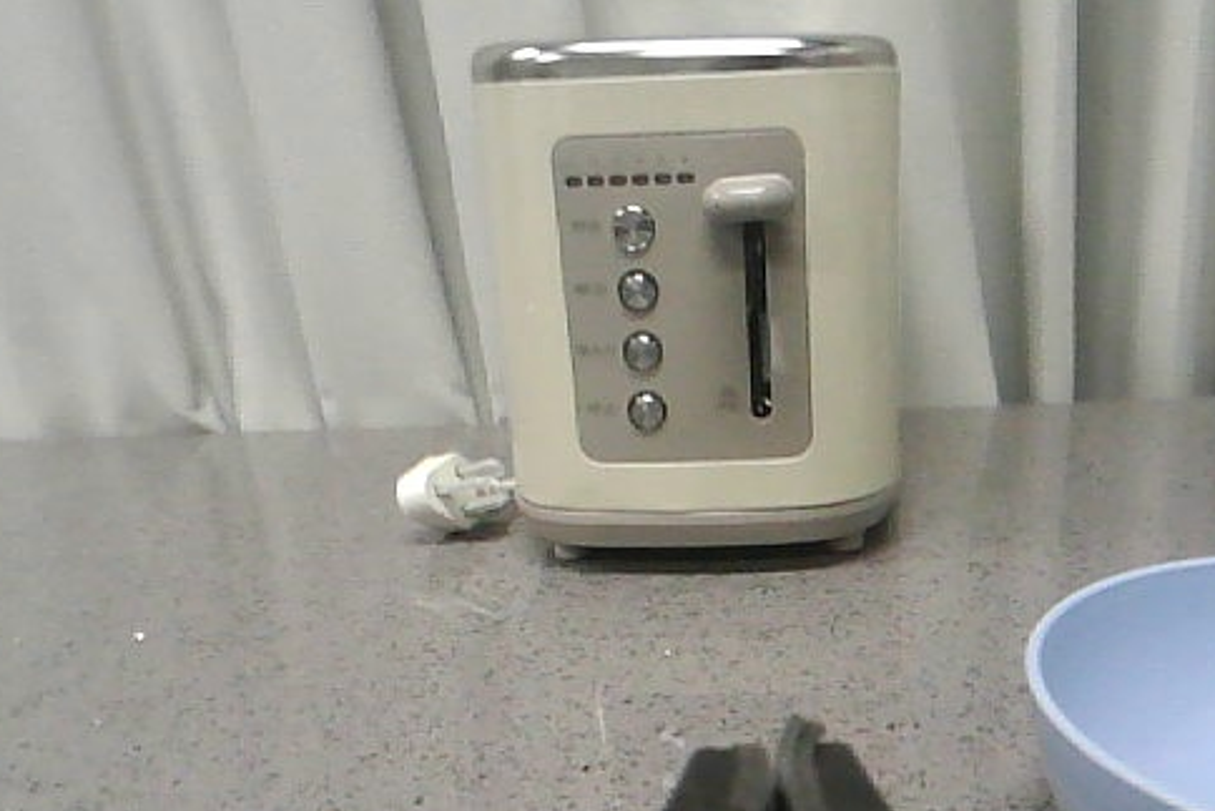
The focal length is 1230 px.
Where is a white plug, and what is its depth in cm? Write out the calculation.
Pixel: (450, 490)
Endpoints: (455, 455), (455, 528)
Apparent size = 528 - 455 = 73 px
Actual size ≈ 3.0 cm
Depth = focal length · actual size / apparent size = 1230 · 3.0 / 73 = 50.5 cm
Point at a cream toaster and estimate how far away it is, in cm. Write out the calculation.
Pixel: (691, 194)
Endpoints: (495, 299), (897, 289)
Apparent size = √((897 - 495)² + (299 - 289)²) = 402 px
Actual size ≈ 14.1 cm
Depth = focal length · actual size / apparent size = 1230 · 14.1 / 402 = 43.1 cm
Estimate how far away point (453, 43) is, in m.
0.627
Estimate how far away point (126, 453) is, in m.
0.666
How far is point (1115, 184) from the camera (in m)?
0.679
